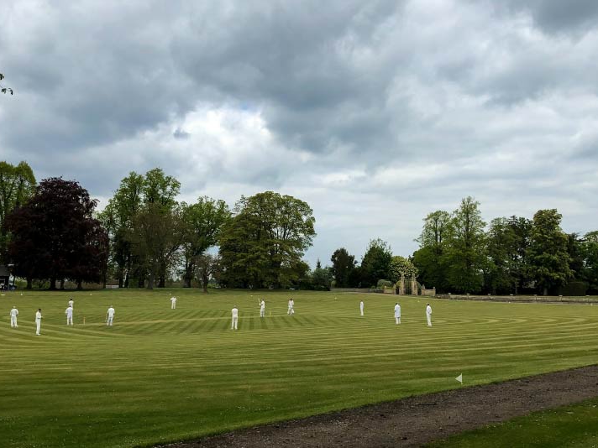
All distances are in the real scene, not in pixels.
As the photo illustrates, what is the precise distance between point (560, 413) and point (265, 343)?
14647 millimetres

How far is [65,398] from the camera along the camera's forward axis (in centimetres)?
1200

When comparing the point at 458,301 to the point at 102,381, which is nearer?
the point at 102,381

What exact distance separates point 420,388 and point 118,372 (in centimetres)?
875

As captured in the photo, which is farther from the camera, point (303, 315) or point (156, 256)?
point (156, 256)

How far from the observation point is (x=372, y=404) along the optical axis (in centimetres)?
1157

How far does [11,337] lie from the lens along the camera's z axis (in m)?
27.6

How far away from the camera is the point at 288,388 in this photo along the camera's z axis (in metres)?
13.2

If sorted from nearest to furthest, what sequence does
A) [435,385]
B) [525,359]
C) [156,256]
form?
[435,385], [525,359], [156,256]

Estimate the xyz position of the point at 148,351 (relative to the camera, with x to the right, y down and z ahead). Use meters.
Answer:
(-6.14, 5.18, 21.00)

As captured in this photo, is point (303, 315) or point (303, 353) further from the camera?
point (303, 315)

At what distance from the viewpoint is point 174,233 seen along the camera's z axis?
77.5 meters

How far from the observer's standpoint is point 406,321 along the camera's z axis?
128 ft

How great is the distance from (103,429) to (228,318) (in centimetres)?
3188

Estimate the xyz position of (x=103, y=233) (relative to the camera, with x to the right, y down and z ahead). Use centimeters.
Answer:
(-2877, 141, 7592)

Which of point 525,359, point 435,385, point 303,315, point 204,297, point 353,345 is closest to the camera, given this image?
point 435,385

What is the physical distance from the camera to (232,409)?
11.1 meters

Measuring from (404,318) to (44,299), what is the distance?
38.8 meters

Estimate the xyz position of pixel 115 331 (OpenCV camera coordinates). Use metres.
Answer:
(-11.23, 6.60, 31.54)

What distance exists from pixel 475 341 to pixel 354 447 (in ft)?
54.4

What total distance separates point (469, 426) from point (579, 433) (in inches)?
73.5

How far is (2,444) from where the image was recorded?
8686mm

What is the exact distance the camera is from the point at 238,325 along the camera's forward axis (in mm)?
35262
